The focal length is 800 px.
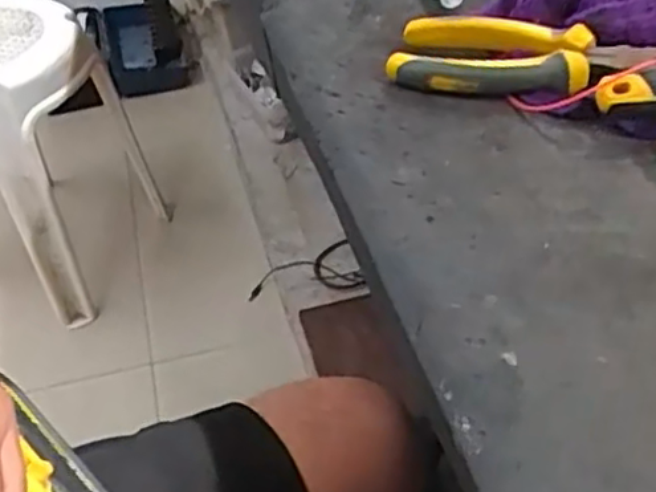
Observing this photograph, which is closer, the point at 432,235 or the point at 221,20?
the point at 432,235

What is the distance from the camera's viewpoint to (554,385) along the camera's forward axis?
30.0 centimetres

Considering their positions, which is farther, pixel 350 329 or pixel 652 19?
pixel 350 329

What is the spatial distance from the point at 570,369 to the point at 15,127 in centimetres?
102.4

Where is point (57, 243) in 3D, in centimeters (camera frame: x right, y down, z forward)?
(-44.3, -0.4, 129.3)

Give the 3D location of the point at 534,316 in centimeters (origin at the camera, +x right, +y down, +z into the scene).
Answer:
(8.3, 2.8, 32.8)

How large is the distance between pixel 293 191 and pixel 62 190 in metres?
0.465

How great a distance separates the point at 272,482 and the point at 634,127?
0.299 metres

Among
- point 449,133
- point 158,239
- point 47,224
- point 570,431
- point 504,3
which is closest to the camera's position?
point 570,431

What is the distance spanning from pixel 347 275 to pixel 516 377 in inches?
42.57

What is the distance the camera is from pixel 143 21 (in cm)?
202.7

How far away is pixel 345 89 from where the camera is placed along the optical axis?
1.527 ft

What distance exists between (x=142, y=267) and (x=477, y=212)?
1.202 meters

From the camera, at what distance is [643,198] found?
0.381 m

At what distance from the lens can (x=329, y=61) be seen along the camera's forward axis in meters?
0.494

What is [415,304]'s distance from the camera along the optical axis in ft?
1.119

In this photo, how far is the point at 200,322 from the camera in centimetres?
137.8

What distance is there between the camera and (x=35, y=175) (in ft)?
4.008

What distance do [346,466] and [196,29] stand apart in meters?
1.697

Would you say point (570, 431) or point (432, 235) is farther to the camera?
point (432, 235)

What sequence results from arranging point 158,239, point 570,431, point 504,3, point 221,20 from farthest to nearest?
point 221,20 > point 158,239 > point 504,3 > point 570,431

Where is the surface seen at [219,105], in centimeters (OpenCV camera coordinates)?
(-25.4, -32.8, 187.1)

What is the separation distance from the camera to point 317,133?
44.7 cm
